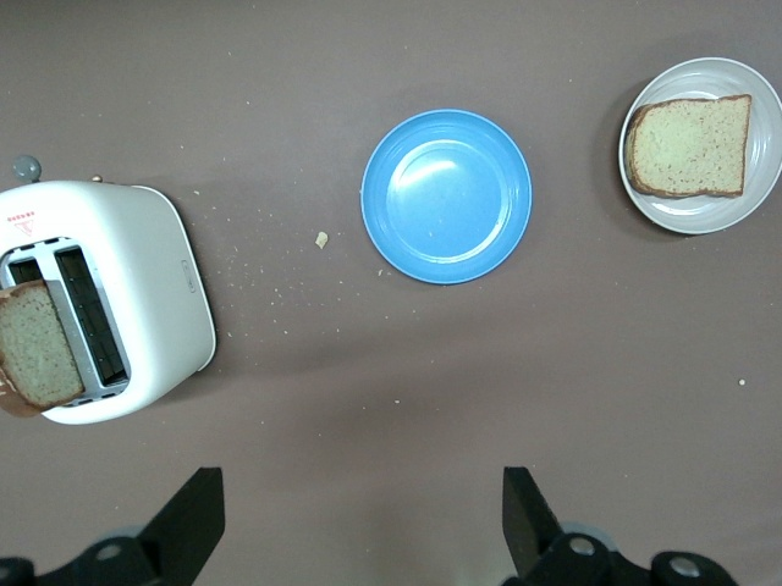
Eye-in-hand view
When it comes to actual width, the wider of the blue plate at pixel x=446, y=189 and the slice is the blue plate.
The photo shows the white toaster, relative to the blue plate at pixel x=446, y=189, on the left.
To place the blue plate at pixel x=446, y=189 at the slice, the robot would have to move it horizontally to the right in the image.
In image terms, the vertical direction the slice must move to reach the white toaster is down.
